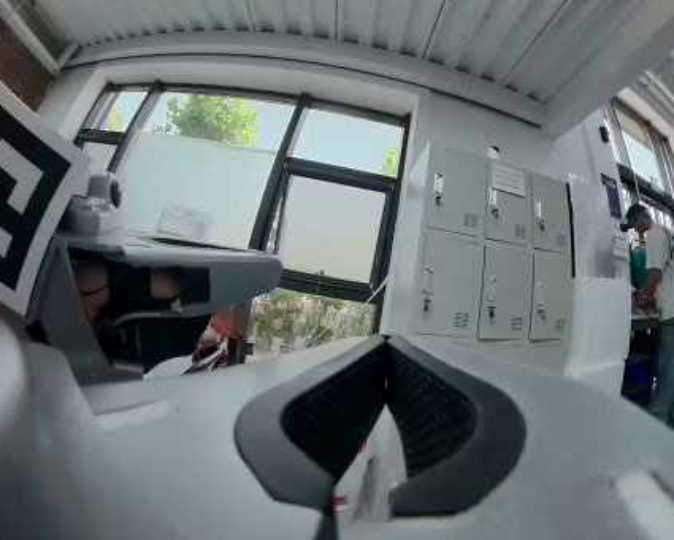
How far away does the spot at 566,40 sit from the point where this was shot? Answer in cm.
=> 64
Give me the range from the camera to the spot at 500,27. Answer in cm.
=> 81
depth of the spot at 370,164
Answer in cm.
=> 172
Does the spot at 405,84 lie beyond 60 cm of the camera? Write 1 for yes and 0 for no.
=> 1
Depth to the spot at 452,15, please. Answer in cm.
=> 87
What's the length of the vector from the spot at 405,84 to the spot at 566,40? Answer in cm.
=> 127
